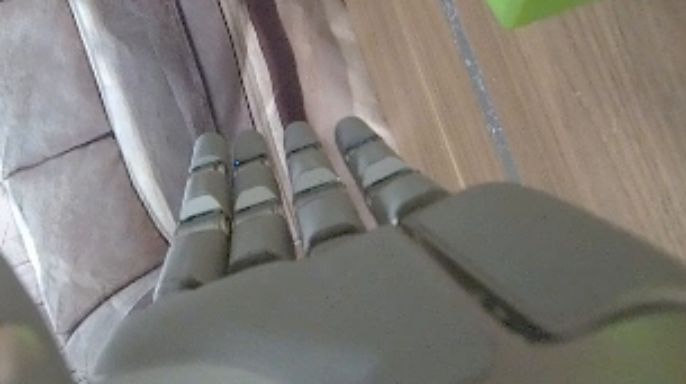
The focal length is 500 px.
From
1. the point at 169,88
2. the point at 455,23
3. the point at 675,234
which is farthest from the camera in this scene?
the point at 169,88

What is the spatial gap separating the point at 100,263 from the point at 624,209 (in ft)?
1.644

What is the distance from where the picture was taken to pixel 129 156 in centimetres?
54.9

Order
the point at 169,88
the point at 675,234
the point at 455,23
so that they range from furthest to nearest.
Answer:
the point at 169,88 > the point at 455,23 > the point at 675,234

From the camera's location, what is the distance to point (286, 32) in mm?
600

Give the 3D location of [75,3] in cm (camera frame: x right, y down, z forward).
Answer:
(-31.2, -20.4, 51.7)

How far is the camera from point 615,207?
0.286m

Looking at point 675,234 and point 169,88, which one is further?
point 169,88

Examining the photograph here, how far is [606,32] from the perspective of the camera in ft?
0.799

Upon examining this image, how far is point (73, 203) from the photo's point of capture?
0.535 metres

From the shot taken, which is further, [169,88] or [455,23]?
[169,88]

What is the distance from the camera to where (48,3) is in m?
0.511

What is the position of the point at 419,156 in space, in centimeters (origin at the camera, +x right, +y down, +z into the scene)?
(7.1, -3.6, 55.6)

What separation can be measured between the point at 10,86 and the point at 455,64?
0.488 metres

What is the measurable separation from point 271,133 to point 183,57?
5.44 inches

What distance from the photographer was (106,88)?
53.5 centimetres

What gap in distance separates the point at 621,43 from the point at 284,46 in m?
0.419

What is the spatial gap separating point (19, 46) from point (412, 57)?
44.5cm

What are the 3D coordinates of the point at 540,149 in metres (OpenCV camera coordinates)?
(0.108, -0.025, 0.332)

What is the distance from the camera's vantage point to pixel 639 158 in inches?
10.04

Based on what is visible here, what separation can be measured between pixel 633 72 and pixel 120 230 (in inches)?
19.75

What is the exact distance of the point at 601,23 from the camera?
0.799ft
